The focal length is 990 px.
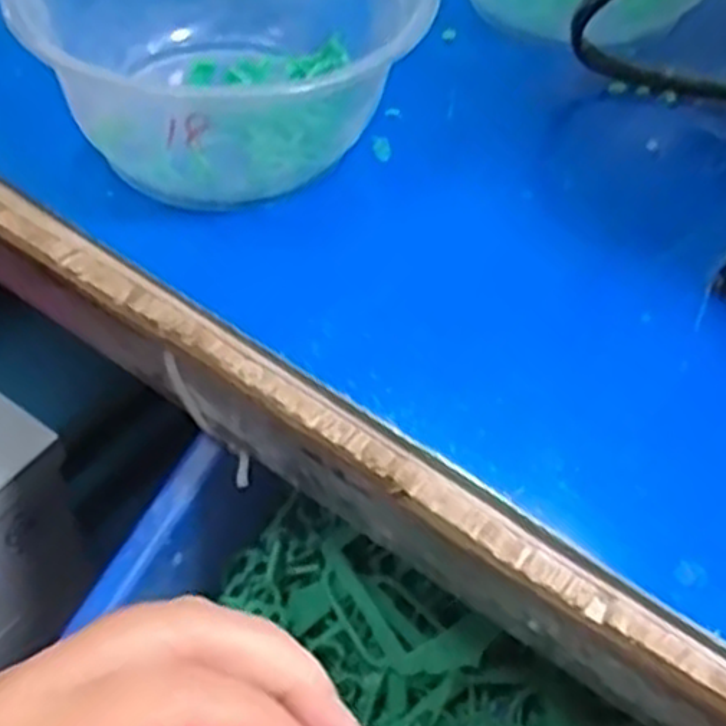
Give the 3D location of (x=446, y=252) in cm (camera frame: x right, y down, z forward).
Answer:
(2.7, -3.6, 33.1)

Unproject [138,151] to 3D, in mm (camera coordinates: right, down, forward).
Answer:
(-75, -71, 330)

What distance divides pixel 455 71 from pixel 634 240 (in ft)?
0.35

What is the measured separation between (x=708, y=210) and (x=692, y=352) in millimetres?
64

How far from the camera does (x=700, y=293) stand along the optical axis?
0.32 meters

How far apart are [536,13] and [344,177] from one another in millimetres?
127

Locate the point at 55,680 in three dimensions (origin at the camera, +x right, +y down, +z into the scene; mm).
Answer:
(-61, 64, 191)

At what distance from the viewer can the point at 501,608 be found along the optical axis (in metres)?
0.29

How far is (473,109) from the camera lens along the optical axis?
38.2 cm

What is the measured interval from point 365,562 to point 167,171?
0.544 ft

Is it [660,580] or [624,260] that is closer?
[660,580]

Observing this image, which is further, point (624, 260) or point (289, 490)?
point (289, 490)

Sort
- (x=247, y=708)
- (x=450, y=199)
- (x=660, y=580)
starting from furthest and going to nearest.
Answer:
(x=450, y=199), (x=660, y=580), (x=247, y=708)

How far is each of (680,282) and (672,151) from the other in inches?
2.60

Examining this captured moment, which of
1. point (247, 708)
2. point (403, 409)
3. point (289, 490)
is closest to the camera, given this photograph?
point (247, 708)

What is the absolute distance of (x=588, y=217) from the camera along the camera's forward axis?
1.144 ft

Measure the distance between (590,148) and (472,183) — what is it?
0.05m

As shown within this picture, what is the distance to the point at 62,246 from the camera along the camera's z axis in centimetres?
32.2

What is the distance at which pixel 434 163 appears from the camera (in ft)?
1.18

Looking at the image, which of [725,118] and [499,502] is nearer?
[499,502]

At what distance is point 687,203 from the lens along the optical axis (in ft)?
1.14

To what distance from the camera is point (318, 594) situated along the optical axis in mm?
378

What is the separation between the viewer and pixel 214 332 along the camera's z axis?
30.3 centimetres
